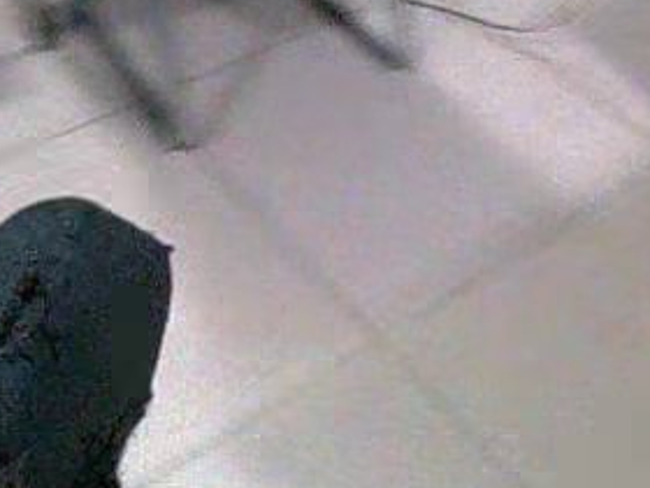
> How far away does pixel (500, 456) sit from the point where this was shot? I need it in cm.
97.7
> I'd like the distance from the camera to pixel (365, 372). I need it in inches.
41.2
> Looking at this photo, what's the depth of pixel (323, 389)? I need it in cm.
103.6
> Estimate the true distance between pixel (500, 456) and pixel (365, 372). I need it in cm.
17.0
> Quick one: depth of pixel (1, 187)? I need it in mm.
1258
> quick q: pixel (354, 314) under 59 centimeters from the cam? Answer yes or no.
no
